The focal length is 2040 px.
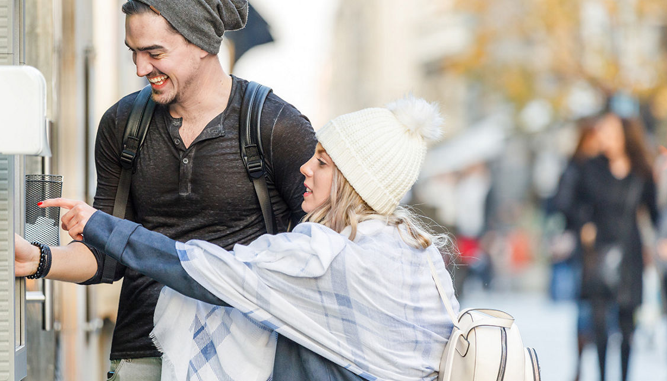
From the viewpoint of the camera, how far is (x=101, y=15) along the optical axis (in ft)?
46.0

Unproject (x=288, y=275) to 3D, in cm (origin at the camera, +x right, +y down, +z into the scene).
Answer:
(-11, 20, 493)

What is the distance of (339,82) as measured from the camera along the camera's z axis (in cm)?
7901

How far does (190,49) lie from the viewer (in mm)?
5813

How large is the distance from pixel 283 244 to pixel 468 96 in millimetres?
47738

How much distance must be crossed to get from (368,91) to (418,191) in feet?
108

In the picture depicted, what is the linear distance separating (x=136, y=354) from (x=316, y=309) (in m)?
1.03

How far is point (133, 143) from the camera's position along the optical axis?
5.92 metres

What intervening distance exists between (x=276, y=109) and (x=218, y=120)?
171mm

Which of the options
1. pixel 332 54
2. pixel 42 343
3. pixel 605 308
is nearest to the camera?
pixel 42 343

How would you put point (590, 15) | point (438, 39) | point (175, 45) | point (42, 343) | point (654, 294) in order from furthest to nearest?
1. point (438, 39)
2. point (590, 15)
3. point (654, 294)
4. point (42, 343)
5. point (175, 45)

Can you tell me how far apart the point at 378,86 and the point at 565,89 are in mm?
18277

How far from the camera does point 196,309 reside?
5.24 m

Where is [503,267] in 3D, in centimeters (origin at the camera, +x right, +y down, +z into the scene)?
(352, 160, 4216)

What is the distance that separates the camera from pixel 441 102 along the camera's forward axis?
20.0 feet

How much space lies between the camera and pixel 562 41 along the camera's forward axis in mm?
38914

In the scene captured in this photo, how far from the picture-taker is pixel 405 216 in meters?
5.52

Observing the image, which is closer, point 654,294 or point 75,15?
point 75,15

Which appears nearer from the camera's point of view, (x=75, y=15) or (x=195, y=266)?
(x=195, y=266)

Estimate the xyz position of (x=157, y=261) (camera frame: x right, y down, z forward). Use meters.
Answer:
(-0.42, 0.17, 4.87)

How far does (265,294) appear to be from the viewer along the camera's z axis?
16.1 ft

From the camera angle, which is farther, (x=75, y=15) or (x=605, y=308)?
(x=605, y=308)

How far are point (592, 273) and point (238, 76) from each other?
971 cm
